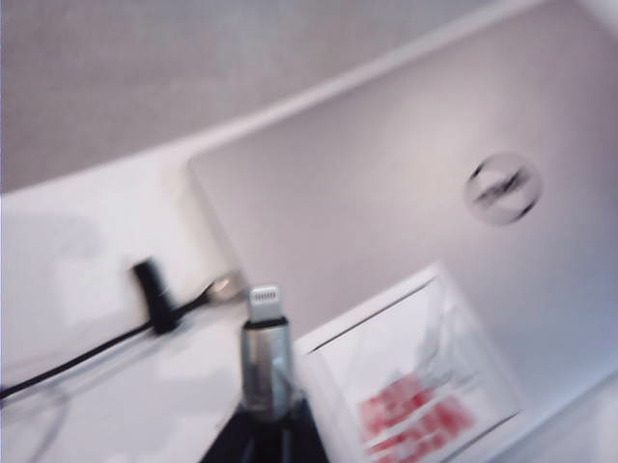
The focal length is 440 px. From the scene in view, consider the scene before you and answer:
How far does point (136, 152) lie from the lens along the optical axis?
0.983 feet

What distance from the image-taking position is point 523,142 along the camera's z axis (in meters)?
0.286

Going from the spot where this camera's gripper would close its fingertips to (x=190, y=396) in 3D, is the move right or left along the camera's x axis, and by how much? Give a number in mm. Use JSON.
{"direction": "left", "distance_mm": 58}

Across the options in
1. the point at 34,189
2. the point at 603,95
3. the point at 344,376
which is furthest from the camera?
the point at 603,95

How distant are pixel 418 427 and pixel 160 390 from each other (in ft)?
0.443

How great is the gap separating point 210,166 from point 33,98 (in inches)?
6.18

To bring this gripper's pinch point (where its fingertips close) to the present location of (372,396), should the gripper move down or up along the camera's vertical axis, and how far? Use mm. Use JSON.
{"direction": "down", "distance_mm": 45}

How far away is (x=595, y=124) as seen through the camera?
0.294 m

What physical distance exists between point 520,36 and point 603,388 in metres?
0.244

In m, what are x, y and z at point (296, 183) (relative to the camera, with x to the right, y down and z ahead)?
(-0.012, -0.030, 0.267)

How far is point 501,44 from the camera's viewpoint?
0.318 m

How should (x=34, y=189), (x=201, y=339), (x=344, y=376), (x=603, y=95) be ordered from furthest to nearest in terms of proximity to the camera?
(x=603, y=95)
(x=34, y=189)
(x=201, y=339)
(x=344, y=376)

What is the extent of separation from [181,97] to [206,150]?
2.93 inches

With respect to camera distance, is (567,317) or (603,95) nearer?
(567,317)

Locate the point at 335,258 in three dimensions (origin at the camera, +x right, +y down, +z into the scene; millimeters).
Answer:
(10, 15, 249)

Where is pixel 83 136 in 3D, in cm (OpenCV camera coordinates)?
(-16.1, -6.7, 30.4)

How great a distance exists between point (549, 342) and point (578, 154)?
127mm

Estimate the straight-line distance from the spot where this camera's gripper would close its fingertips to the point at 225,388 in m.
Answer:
0.155

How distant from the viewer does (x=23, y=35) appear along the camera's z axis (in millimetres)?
342

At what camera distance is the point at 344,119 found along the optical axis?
0.287 m

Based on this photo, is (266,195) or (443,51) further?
(443,51)

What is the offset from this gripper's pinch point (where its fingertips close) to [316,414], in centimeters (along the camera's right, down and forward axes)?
(0.9, 5.1, 12.1)

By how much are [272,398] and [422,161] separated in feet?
0.717

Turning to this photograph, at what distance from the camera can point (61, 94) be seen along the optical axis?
0.319m

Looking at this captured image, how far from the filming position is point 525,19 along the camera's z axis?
329 mm

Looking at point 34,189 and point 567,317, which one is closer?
point 567,317

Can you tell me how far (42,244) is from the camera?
26.6cm
